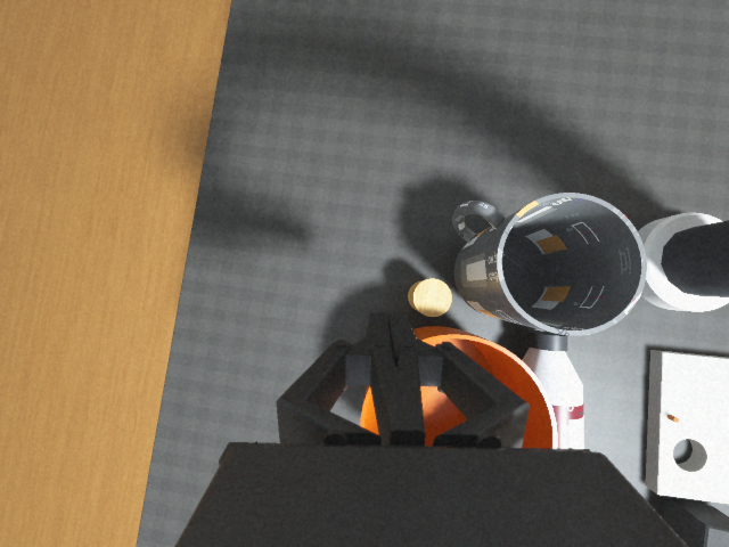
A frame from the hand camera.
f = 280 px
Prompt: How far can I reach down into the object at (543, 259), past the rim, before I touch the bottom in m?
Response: 0.102

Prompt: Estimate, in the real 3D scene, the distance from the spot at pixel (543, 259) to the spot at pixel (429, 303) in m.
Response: 0.129

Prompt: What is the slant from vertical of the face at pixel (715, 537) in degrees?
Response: 90

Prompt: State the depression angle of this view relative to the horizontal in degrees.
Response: 85

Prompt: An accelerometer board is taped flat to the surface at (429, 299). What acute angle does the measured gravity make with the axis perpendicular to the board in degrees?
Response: 0

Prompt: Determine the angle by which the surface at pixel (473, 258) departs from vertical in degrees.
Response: 0

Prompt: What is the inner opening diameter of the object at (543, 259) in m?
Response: 0.083

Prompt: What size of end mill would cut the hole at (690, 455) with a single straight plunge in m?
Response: 0.029

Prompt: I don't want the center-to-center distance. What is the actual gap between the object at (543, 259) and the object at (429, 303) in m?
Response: 0.018

